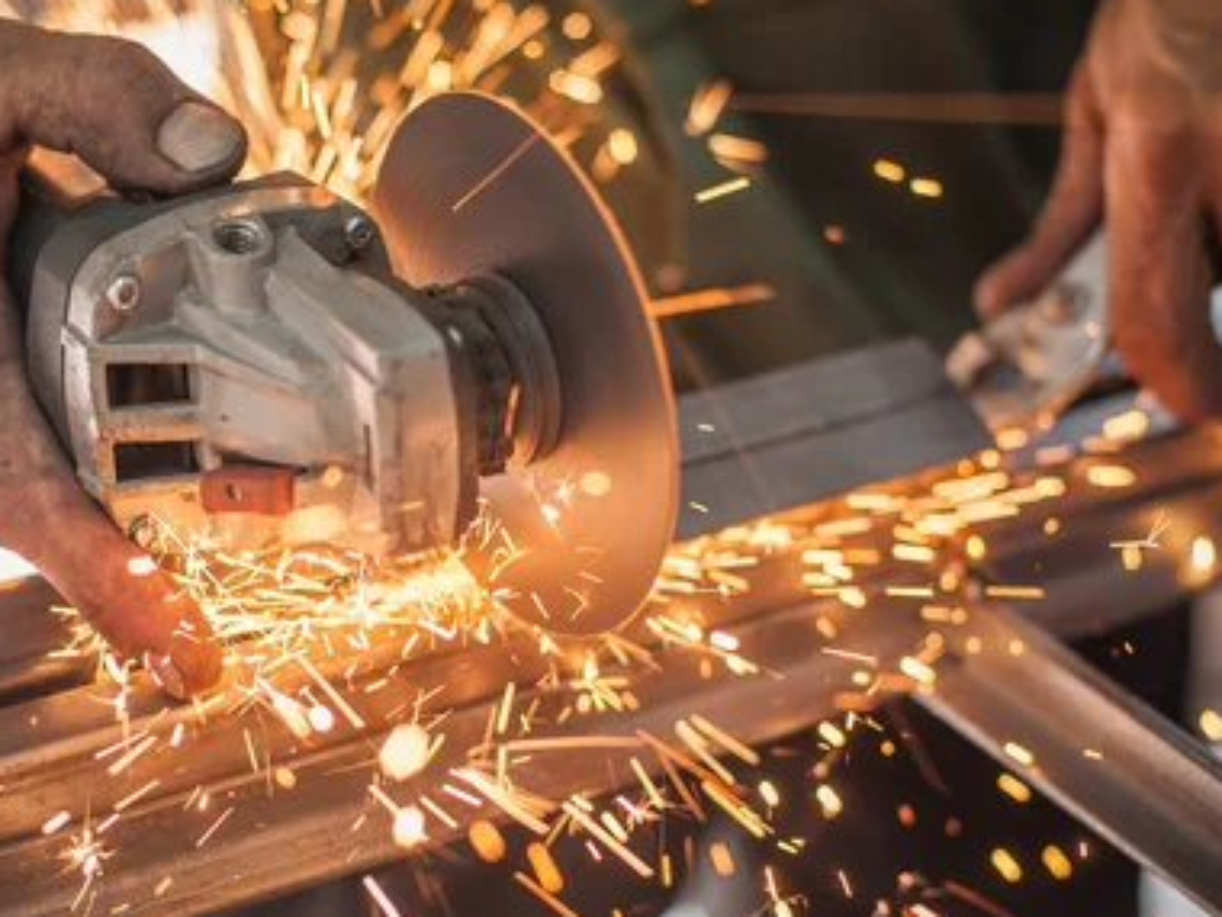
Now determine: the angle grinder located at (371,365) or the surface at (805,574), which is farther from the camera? That would be the surface at (805,574).
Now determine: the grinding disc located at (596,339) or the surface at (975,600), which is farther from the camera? That would be the surface at (975,600).
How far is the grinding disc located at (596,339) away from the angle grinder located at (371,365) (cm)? Best guess: 6.4cm.
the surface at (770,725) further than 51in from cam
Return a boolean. false
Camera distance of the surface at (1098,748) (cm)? The depth is 56.4cm.
